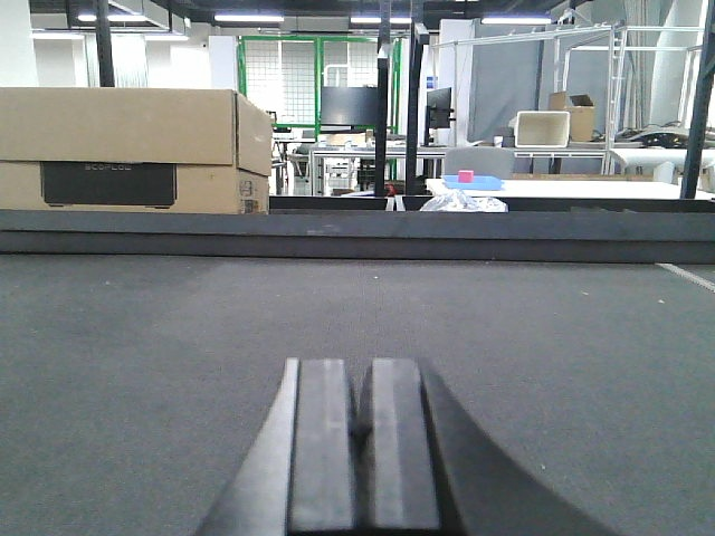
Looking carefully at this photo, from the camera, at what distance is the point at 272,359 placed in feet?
1.74

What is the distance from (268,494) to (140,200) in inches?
38.21

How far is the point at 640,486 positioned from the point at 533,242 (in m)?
0.63

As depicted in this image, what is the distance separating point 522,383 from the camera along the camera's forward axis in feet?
1.58

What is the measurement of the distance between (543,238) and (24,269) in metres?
0.83

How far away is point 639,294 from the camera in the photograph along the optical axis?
28.74 inches

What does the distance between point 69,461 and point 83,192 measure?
27.92 inches

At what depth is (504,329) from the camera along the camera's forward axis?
0.61 m

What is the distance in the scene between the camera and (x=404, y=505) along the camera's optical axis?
7.8 centimetres

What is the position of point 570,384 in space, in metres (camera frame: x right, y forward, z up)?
(0.183, 0.477, -0.115)

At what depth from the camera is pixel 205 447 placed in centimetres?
38.3

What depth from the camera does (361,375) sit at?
1.721 ft

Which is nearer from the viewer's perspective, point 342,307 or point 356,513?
point 356,513

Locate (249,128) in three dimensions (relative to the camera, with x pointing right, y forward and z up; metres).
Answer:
(-0.200, 1.037, 0.228)

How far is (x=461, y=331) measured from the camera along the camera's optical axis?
601 millimetres

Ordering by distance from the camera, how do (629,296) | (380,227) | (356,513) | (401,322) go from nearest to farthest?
1. (356,513)
2. (401,322)
3. (629,296)
4. (380,227)

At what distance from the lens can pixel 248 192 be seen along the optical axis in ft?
3.41

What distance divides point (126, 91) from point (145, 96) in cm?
5.3

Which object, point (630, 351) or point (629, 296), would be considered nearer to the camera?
point (630, 351)

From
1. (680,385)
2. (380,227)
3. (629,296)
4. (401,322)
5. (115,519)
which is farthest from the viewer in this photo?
(380,227)

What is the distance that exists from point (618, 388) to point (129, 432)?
15.40 inches

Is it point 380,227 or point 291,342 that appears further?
point 380,227

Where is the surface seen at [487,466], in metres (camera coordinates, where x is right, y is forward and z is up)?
(0.019, 0.081, -0.031)
